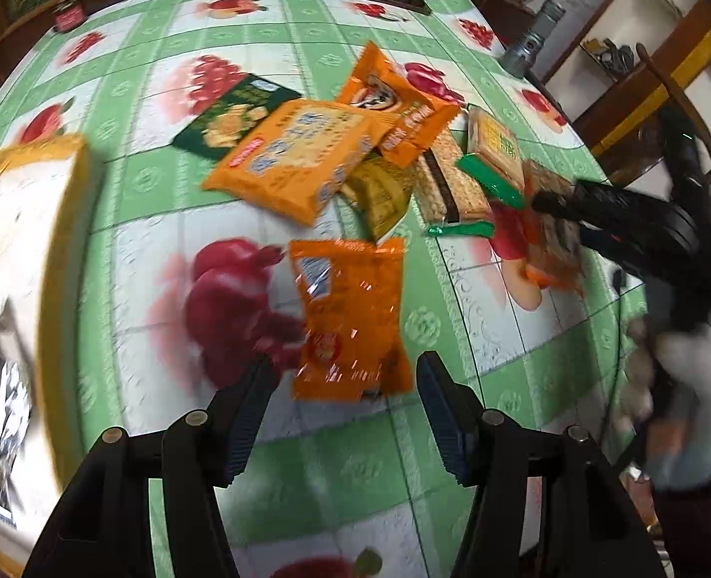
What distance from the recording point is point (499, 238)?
211 millimetres

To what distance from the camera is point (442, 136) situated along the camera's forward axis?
204 mm

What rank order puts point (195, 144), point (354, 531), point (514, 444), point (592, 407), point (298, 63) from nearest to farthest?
1. point (514, 444)
2. point (354, 531)
3. point (195, 144)
4. point (592, 407)
5. point (298, 63)

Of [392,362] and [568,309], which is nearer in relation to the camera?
[392,362]

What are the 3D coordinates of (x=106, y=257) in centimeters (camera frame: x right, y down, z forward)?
(-14.7, -1.7, 13.6)

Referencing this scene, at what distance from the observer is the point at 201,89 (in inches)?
7.35

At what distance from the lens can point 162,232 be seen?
0.150 metres

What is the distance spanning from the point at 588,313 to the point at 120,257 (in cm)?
35.8

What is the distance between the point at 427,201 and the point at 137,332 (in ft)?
0.617

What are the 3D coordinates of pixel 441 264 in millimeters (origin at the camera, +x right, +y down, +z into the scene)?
(54, -15, 189)

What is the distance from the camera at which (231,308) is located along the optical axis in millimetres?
150

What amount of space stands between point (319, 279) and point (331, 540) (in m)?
0.144

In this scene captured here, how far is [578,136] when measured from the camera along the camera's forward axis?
0.982 feet

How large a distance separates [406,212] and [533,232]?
0.110 m

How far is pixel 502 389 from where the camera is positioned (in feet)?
0.573

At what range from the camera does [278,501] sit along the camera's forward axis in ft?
0.412

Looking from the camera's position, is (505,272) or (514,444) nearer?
(514,444)

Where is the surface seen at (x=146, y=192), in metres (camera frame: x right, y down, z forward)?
(-0.131, -0.060, 0.154)

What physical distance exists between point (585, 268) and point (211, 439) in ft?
1.028

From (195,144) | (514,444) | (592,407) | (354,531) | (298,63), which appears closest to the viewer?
(514,444)

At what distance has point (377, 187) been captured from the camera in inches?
6.44

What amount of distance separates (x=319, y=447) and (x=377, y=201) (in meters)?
0.133

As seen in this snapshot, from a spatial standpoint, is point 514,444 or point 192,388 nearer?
point 514,444
